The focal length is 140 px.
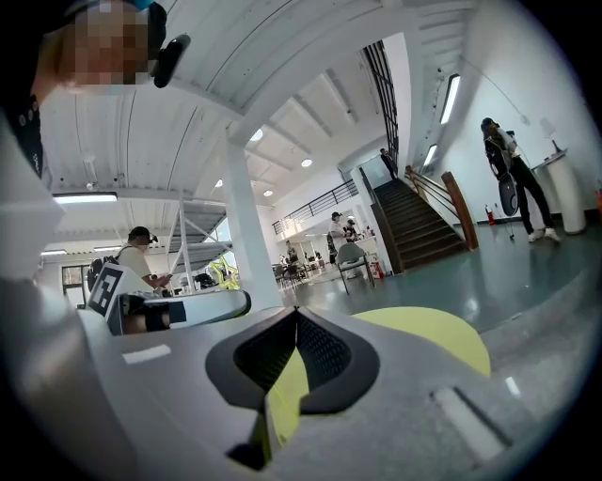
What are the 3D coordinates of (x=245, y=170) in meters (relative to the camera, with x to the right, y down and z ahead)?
(-0.612, -0.776, 1.496)

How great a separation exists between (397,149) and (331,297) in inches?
197.19

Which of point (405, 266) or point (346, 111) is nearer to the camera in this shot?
point (405, 266)

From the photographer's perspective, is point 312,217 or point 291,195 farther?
point 291,195

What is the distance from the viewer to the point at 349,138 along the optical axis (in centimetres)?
594.3

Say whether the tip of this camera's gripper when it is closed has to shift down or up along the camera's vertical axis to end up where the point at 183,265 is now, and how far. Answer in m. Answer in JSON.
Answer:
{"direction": "down", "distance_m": 0.324}

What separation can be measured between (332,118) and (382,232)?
5.961 metres

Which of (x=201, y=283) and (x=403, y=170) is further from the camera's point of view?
(x=403, y=170)

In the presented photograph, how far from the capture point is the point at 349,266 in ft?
7.158

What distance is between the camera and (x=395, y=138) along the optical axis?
3.309 metres

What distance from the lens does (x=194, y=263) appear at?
1878 mm

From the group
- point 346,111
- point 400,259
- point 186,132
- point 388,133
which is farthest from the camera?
point 346,111

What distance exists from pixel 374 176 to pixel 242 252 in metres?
7.819

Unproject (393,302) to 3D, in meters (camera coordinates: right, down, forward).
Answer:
(1.047, 0.714, 1.333)

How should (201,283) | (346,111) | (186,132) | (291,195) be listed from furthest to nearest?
(291,195) → (346,111) → (201,283) → (186,132)

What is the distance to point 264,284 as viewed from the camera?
121.4 centimetres

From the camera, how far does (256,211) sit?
1423 mm

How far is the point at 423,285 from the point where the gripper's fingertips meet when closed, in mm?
2031

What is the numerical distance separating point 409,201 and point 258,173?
7115mm

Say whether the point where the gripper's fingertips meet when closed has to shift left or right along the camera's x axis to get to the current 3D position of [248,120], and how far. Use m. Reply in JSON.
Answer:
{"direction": "left", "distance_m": 0.549}

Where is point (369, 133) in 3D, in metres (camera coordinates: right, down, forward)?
(3.274, -4.877, 5.407)

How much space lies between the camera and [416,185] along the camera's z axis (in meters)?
3.255

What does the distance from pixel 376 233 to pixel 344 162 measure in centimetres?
591.1

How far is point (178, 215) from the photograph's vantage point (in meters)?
1.197

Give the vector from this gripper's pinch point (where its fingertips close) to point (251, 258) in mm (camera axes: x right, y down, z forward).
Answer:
(-409, 131, 1094)

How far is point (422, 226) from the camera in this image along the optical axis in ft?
7.953

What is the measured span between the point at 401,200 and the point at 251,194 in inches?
169.08
